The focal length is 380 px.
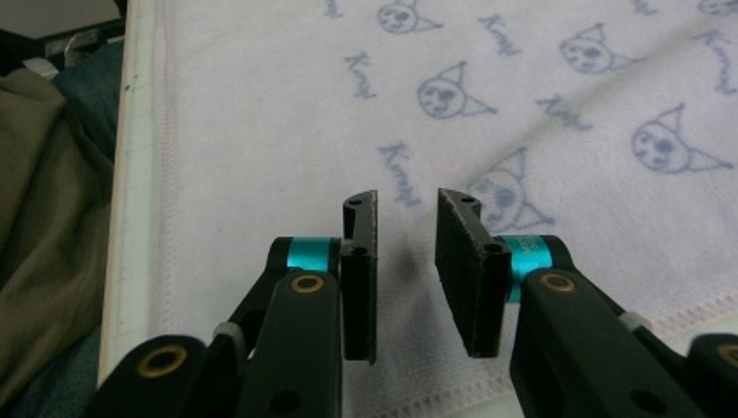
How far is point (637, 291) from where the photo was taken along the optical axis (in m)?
0.109

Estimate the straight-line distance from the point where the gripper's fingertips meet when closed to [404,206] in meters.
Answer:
0.021

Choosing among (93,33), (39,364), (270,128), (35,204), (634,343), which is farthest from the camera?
(93,33)

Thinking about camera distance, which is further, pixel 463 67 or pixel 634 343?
pixel 463 67

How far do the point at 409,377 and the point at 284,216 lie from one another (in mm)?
67

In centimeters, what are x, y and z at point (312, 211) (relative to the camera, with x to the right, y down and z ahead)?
(-2.0, 0.1, 13.5)

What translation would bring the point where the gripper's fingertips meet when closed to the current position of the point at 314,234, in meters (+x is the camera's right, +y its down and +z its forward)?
(-0.028, 0.002, 0.018)

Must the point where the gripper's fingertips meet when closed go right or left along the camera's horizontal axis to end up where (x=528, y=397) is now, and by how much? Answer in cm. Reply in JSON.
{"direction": "right", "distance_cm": 1.9}

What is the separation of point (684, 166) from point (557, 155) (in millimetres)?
40

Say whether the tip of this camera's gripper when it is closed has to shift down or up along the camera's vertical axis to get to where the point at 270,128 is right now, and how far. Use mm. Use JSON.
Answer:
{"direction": "up", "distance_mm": 40}

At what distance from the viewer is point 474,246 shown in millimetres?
76

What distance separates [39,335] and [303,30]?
0.711ft

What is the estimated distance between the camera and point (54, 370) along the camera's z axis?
0.205 metres

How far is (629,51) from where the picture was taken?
0.153 meters

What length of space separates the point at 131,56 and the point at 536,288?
215 millimetres

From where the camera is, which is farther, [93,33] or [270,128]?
[93,33]

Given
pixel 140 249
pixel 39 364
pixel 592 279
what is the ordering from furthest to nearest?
pixel 39 364 → pixel 140 249 → pixel 592 279

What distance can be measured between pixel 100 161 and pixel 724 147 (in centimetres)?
35.4

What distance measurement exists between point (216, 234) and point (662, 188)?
15.2cm

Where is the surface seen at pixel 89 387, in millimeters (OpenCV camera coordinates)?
(-144, 92, 194)

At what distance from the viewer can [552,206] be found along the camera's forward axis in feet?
0.410

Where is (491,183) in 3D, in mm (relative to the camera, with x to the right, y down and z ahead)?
(43, -9, 132)

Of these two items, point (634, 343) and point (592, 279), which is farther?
point (592, 279)

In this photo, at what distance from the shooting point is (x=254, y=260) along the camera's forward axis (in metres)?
0.128

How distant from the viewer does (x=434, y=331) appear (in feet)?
0.362

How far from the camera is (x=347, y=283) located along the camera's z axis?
75 mm

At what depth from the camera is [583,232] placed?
119 millimetres
